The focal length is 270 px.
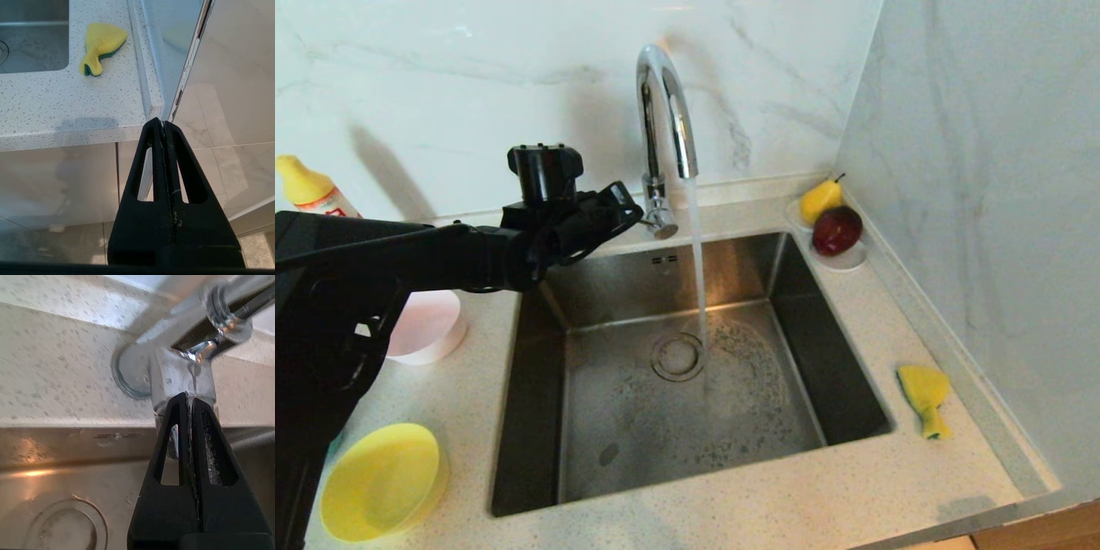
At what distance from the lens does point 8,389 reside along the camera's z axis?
0.20 metres

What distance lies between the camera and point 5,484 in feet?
1.19

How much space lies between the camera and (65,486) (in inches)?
15.66

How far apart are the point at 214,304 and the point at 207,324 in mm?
14

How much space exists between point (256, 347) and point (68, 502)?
0.33 metres

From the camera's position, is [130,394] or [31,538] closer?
[130,394]

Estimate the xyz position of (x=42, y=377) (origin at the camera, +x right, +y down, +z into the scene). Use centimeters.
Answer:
(-7.2, -2.7, 21.7)

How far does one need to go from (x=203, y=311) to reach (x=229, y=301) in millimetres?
19

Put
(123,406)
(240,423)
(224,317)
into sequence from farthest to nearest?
(240,423) > (123,406) > (224,317)

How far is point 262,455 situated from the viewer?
1.388 ft

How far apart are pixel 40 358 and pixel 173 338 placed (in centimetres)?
10.6

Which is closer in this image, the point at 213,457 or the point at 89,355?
the point at 213,457

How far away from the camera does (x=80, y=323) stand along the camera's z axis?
0.808 feet

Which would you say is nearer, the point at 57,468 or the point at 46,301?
the point at 46,301

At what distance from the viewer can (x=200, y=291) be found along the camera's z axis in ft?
0.64

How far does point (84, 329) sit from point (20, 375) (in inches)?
2.86

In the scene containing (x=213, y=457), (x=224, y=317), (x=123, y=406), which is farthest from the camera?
(x=123, y=406)

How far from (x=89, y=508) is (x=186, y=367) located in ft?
0.94

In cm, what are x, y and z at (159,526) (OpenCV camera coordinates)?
(0.6, 3.1, 7.4)

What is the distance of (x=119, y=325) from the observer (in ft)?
0.84

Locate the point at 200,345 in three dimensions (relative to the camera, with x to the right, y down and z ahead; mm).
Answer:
(49, -52, 206)

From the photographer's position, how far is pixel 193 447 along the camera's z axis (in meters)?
0.10

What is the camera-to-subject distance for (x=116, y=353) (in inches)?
10.24
